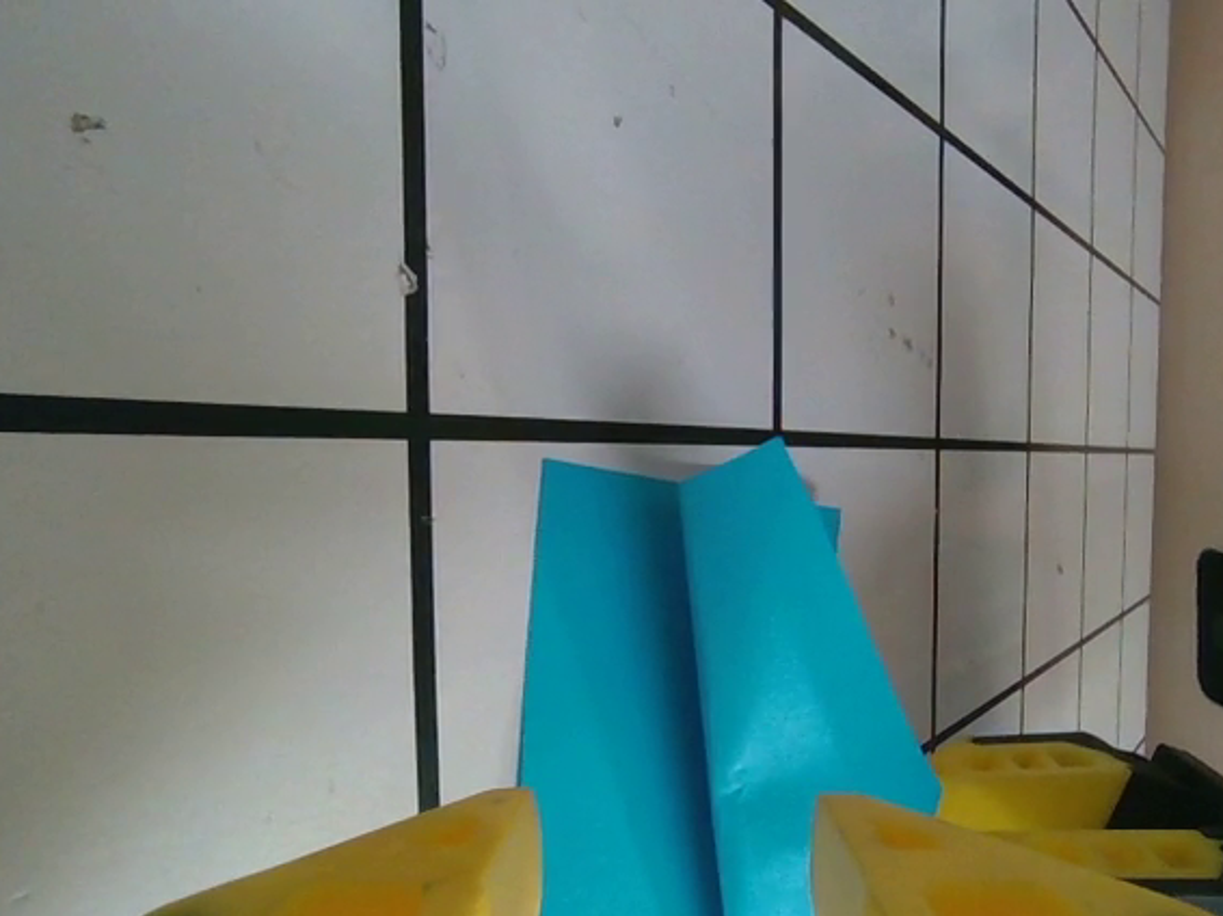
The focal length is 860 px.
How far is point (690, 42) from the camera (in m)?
0.172
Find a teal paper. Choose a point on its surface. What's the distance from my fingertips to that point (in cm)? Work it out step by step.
Where the fingertips would meet: at (672, 834), depth ≈ 9.4 cm
Teal paper: at (804, 722), depth ≈ 16.5 cm
Forward = object depth - fingertip depth = 16.5 - 9.4 = 7.1 cm
Right of the fingertips ≈ 2.7 cm
Down from the fingertips ≈ 0.4 cm
Distance = √(forward² + right² + down²) = √(7.1² + 2.7² + 0.4²) = 7.6 cm
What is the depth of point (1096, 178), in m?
0.431
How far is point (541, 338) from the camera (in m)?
0.144
